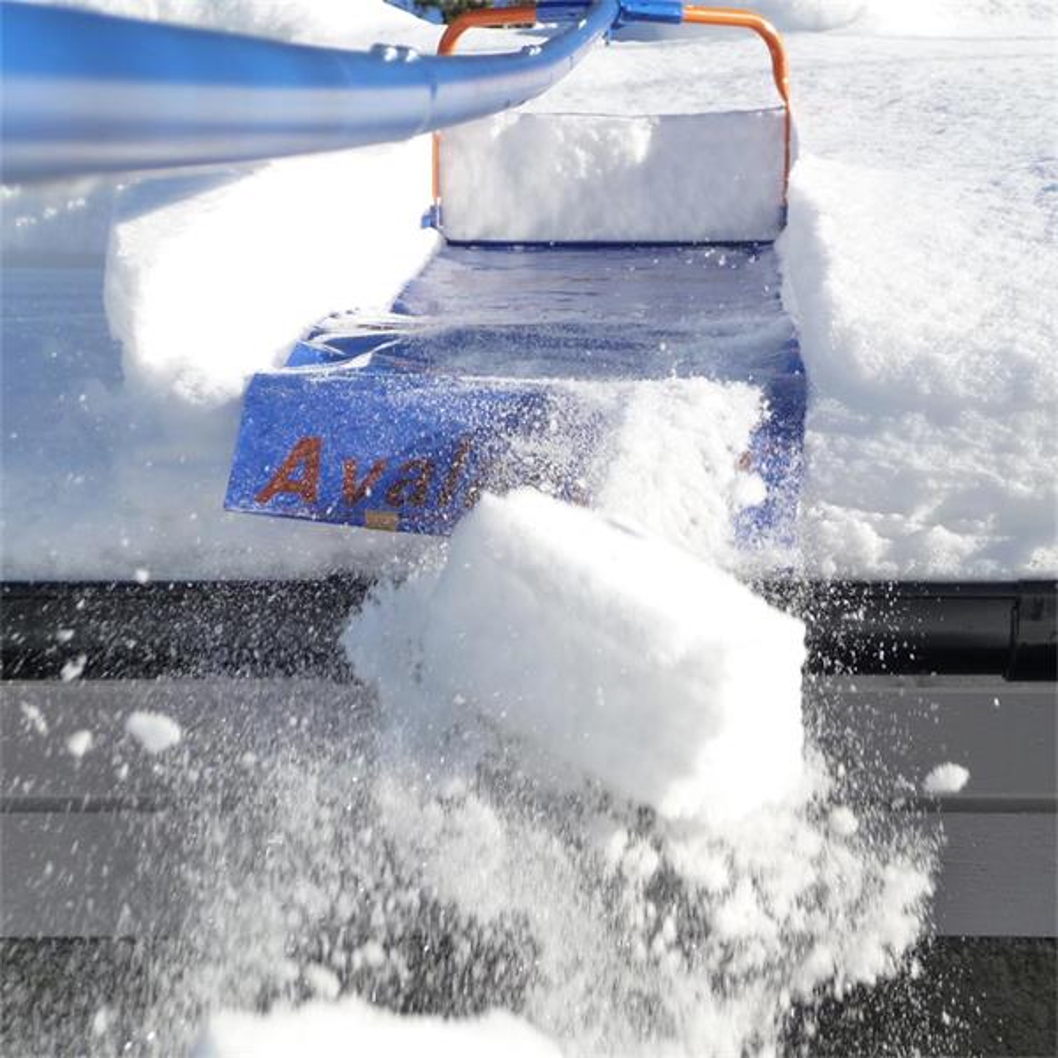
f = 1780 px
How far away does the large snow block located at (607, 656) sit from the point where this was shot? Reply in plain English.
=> From the lens, the large snow block located at (607, 656) is about 141 cm away.
